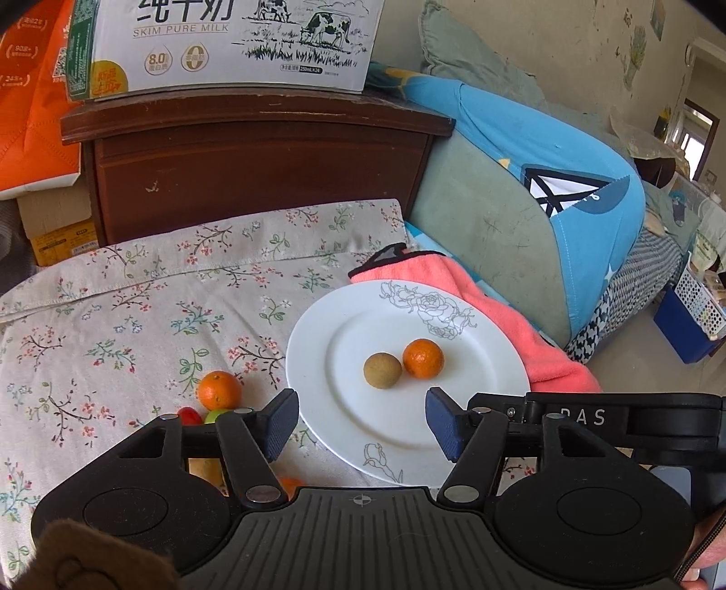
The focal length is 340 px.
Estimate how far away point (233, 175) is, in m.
0.335
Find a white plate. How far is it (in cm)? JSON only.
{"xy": [379, 431], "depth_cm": 22.8}
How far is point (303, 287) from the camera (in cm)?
34.1
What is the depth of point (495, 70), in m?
0.680
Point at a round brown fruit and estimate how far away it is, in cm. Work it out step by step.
Pixel: (381, 369)
Opposite edges: (373, 387), (390, 354)
Size in the image = √((390 − 373)² + (387 − 354)²) = 37 px
Real size ≈ 2.7 cm
Depth = focal length × real size ÷ size in the image = 340 × 2.7 ÷ 37 = 24.8 cm
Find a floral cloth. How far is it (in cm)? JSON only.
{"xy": [109, 339], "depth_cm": 23.3}
